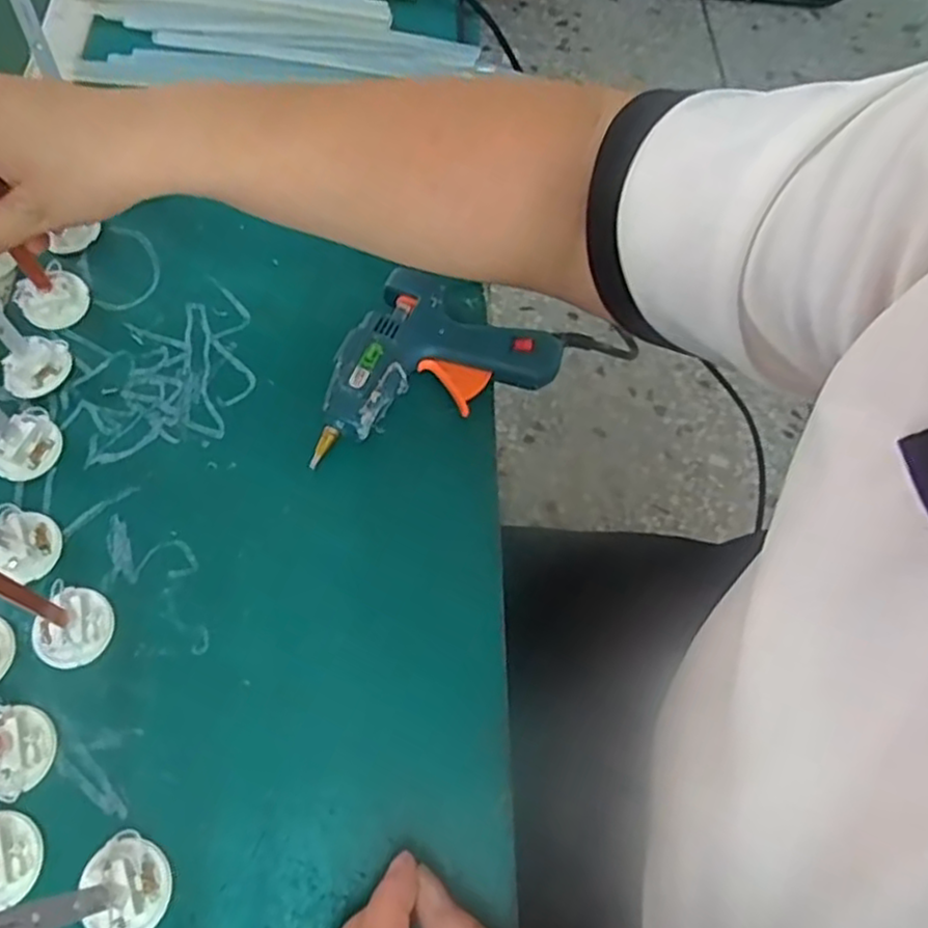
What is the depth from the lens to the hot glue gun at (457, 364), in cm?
41.4
